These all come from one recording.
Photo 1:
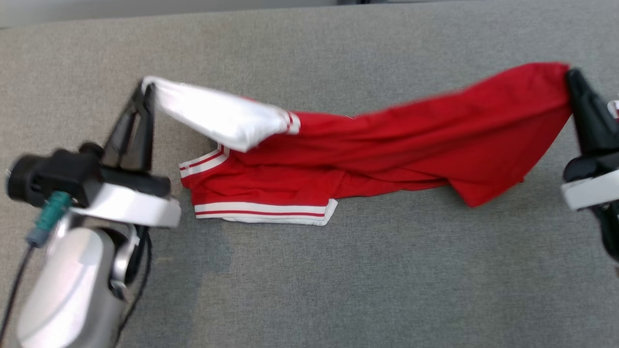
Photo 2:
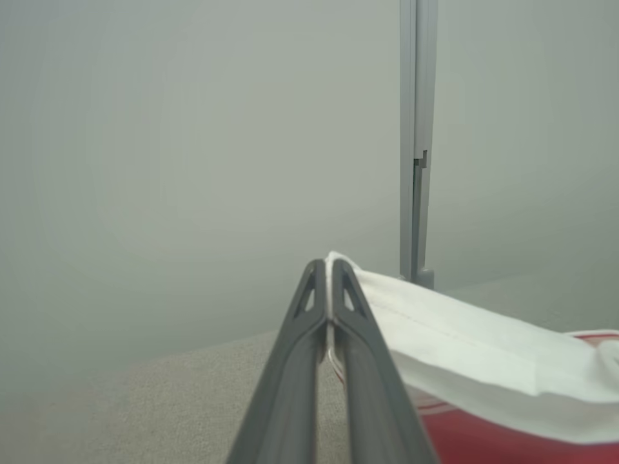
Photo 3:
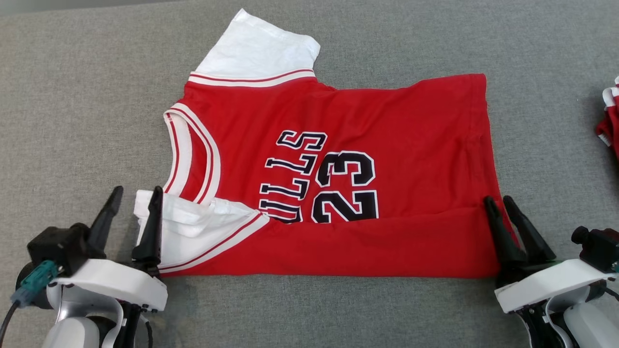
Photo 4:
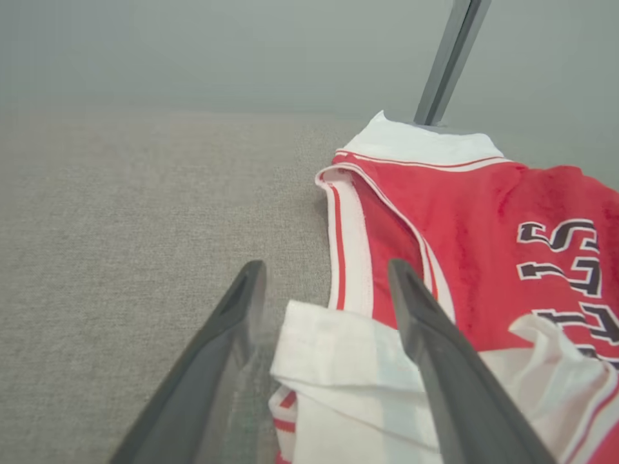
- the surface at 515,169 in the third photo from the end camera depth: 66.0 centimeters
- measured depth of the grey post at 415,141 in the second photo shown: 61.3 centimeters
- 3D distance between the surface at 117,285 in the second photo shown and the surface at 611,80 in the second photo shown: 110.6 centimeters
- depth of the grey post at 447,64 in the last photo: 58.9 centimeters
